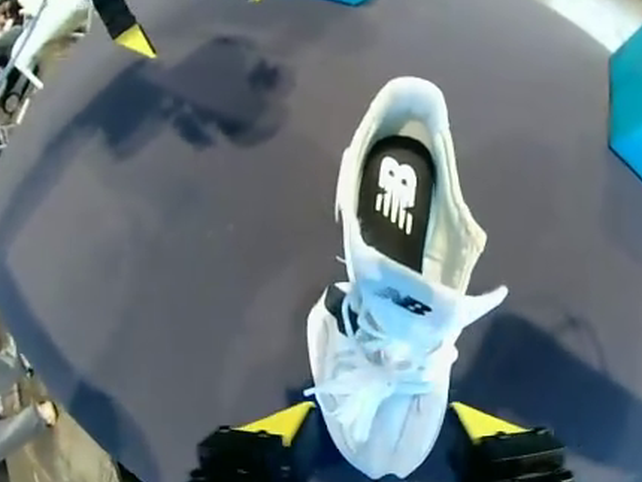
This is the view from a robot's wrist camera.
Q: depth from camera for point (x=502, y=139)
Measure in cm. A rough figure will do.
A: 29 centimeters
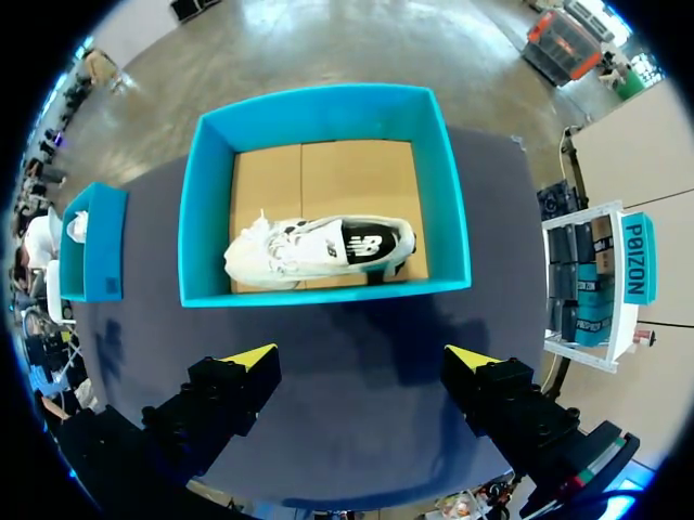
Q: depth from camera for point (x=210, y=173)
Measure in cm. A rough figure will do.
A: 30 centimeters
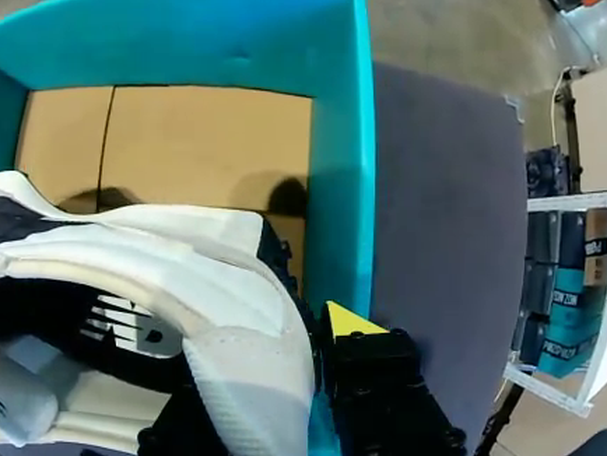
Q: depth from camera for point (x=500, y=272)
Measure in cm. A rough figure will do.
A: 33 centimeters
